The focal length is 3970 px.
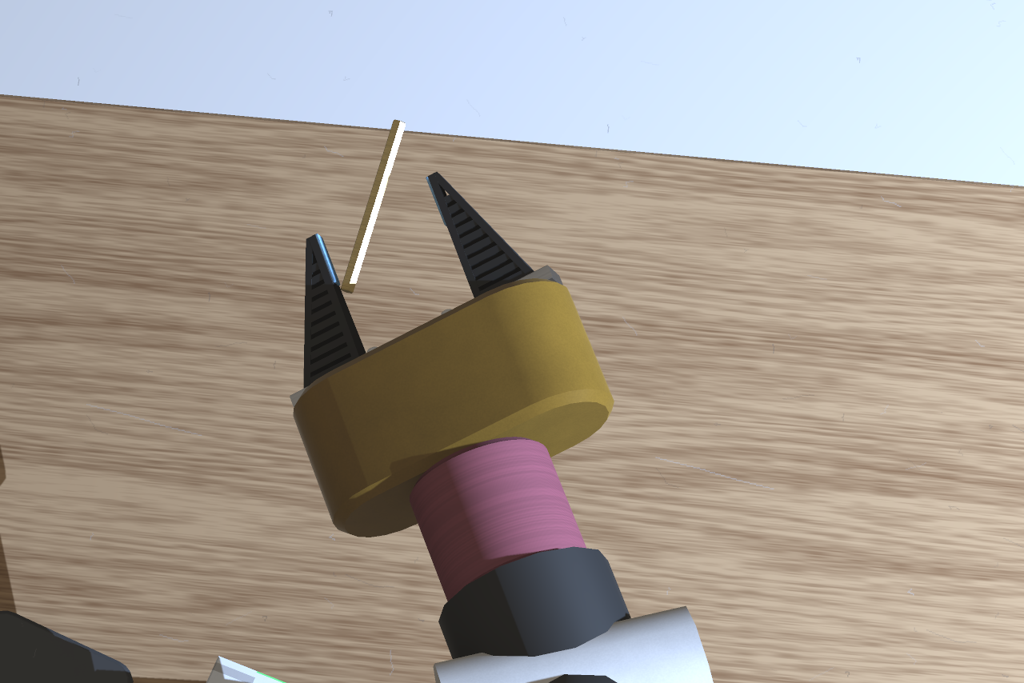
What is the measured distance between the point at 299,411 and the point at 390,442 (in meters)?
0.05

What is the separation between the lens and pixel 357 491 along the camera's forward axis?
1566mm

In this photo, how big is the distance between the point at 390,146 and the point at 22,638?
0.891 feet

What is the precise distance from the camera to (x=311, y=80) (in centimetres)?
257.0

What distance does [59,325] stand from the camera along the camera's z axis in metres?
1.76

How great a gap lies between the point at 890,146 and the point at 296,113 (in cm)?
38.3

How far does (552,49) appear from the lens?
2.58m

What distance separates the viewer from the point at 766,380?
5.743ft

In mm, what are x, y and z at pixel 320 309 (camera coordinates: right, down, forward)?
(-78, -13, 1623)

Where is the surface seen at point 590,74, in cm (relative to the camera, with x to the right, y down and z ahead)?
(5.1, -17.3, 257.0)

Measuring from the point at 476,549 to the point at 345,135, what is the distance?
12.48 inches

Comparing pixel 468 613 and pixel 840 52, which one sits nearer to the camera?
pixel 468 613

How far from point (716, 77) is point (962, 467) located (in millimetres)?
866

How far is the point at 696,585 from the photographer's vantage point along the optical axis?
1.72 meters

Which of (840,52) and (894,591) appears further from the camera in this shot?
(840,52)

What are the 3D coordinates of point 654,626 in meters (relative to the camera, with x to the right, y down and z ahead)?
(0.054, 0.109, 1.515)

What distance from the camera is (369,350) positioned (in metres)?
1.59

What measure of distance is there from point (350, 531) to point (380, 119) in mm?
996

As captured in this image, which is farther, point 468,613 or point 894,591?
point 894,591

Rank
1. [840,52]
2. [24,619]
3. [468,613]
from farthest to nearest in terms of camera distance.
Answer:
[840,52] → [24,619] → [468,613]

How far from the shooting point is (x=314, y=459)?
1.59 meters

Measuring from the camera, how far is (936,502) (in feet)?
5.67

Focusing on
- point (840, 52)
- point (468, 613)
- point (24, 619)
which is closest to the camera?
point (468, 613)
